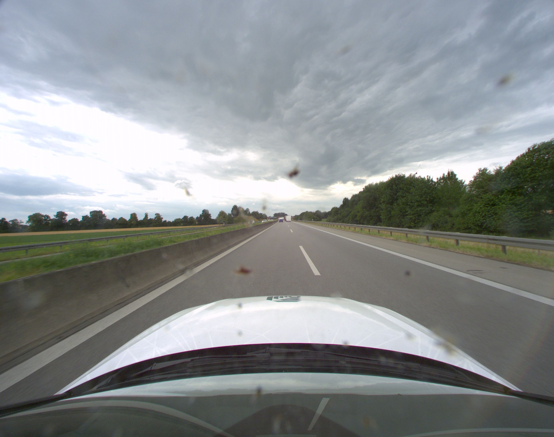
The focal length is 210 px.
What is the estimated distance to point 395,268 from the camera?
5961mm

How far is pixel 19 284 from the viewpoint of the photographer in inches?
103

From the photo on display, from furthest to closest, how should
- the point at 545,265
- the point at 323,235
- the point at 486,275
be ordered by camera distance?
the point at 323,235
the point at 545,265
the point at 486,275

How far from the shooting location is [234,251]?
9660 mm

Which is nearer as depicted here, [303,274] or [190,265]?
[303,274]

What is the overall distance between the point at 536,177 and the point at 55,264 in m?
44.2

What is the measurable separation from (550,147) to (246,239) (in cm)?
4154

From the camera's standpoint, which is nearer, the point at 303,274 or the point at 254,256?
the point at 303,274

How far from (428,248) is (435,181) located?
46378 millimetres

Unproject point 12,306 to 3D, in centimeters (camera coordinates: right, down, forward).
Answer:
(-324, 106, 251)

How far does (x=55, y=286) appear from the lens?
3.01 meters

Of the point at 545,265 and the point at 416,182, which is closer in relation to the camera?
the point at 545,265

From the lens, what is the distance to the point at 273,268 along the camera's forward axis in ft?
20.8

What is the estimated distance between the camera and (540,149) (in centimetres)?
2855

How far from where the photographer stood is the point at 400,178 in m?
56.2

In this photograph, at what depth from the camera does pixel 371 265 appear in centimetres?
635

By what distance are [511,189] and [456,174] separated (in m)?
15.4

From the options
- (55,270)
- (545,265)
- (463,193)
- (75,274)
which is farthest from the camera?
(463,193)

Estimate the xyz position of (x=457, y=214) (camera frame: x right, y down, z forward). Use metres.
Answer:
(30.48, -0.49, 35.87)

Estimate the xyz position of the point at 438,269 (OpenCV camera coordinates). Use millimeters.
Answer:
(4379, 1442, 5748)

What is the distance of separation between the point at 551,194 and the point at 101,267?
136 ft

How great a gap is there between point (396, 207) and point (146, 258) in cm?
5784

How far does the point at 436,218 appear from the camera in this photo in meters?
40.5
